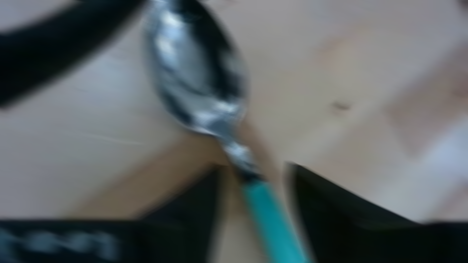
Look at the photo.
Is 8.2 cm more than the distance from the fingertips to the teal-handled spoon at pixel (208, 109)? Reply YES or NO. YES
